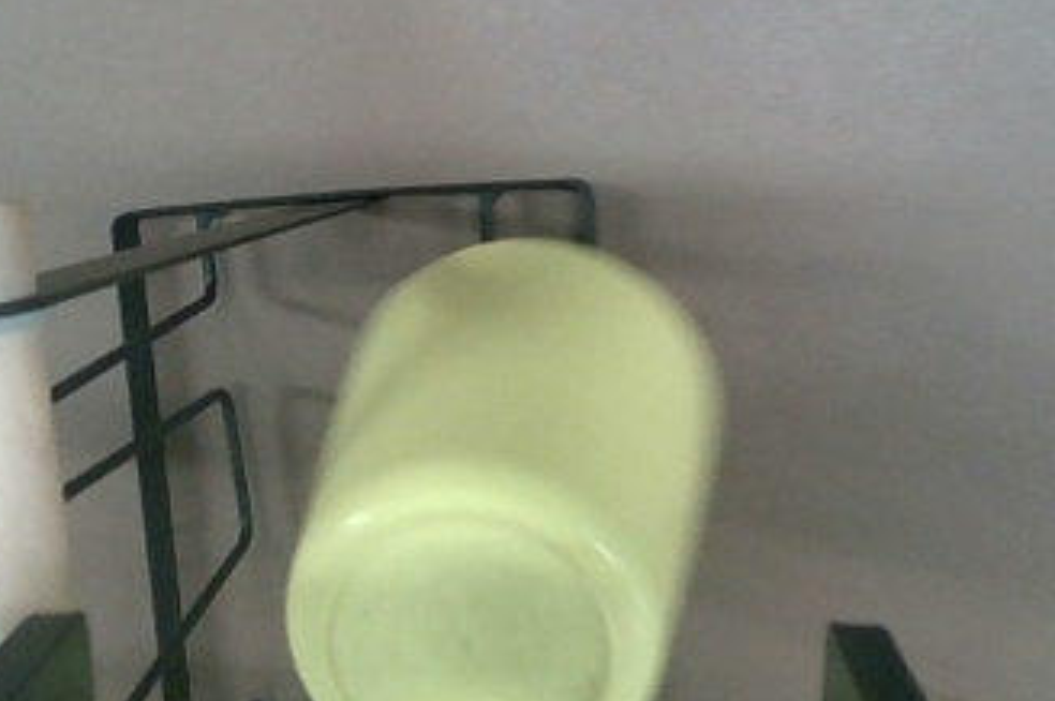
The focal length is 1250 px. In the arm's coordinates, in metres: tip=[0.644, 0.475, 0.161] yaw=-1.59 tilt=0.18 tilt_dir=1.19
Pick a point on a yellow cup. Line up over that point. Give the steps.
Yellow cup: at (493, 519)
Going straight down, the gripper lands at: (498, 599)
Error right in the image ≈ 0.000 m
Error up in the image ≈ 0.012 m
Image right, in the arm's axes = (cos(yaw), sin(yaw)) = (cos(-1.59), sin(-1.59)) = (-0.019, -1.000)
Image up, in the arm's axes = (-sin(yaw), cos(yaw)) = (1.000, -0.019)
Move = error right * image right + error up * image up = 0.000 * (-0.019, -1.000) + 0.012 * (1.000, -0.019) = (0.012, 0.000) m
New position = tip + move = (0.644, 0.475) + (0.012, 0.000) = (0.656, 0.475) m
Length of the move = sqrt(0.012^2 + 0.000^2) = 0.012 m
Lined up before the move (within 0.02 m)? 0.012 < 0.02, so yes
